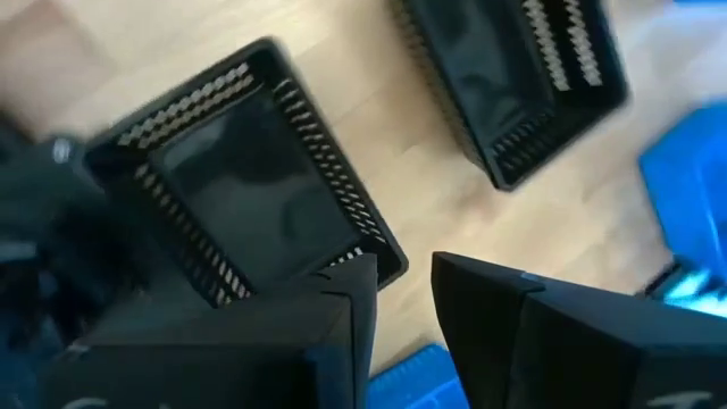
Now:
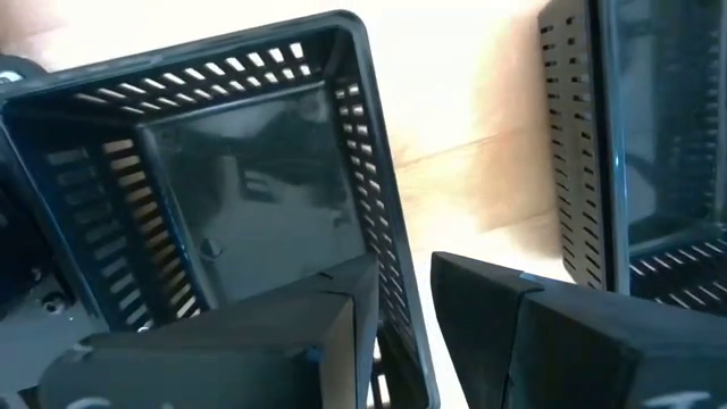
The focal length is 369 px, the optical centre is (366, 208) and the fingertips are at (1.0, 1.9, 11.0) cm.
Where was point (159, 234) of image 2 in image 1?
[186, 224]
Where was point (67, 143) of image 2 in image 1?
[118, 172]
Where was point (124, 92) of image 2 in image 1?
[138, 132]
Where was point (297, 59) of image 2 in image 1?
[243, 74]
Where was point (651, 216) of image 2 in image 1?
[510, 111]
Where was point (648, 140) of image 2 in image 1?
[496, 62]
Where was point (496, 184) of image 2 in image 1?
[399, 118]
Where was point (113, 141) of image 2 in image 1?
[139, 167]
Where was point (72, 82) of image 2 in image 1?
[108, 135]
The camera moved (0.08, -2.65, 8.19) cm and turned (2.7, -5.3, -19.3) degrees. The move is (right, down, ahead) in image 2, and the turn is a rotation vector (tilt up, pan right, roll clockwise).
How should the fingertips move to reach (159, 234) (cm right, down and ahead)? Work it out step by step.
In image 1: (186, 224)
Lens distortion: small
Without the rotation = (186, 224) rotated by (-2.7, 5.3, 19.3) degrees = (228, 188)
Parallax in x = 228 − 159 = 69 px
Pixels from centre = 228 − 366 = -138 px
Depth = (focal length × move right − pixels from centre × move ahead) ÷ parallax = (369 × 0.08 − (-138) × 8.19) ÷ 69 = (29.52 − (-1130.22)) ÷ 69 = 1159.74 ÷ 69 = 16.8 cm
Right of the camera = (x − centre x) × depth ÷ focal length = (159 − 366) × 16.8 ÷ 369 = -9.4 cm
Down from the camera = (y − centre y) × depth ÷ focal length = (234 − 208) × 16.8 ÷ 369 = 1.2 cm
Offset = (right, down, depth) − fingertips = (-9.4, 1.2, 16.8) − (1.0, 1.9, 11.0) = (-10.4, -0.7, 5.8) cm
If I closed now, would that point be between the fingertips? no
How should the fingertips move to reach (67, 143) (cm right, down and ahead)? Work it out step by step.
In image 1: (118, 172)
Lens distortion: small
Without the rotation = (118, 172) rotated by (-2.7, 5.3, 19.3) degrees = (187, 121)
Parallax in x = 187 − 67 = 120 px
Pixels from centre = 187 − 366 = -179 px
Depth = (focal length × move right − pixels from centre × move ahead) ÷ parallax = (369 × 0.08 − (-179) × 8.19) ÷ 120 = (29.52 − (-1466.01)) ÷ 120 = 1495.53 ÷ 120 = 12.5 cm
Right of the camera ≈ -10.3 cm
Down from the camera ≈ -2.2 cm
Offset = (right, down, depth) − fingertips = (-10.3, -2.2, 12.5) − (1.0, 1.9, 11.0) = (-11.3, -4.1, 1.5) cm
If I closed now, would that point be between the fingertips? no
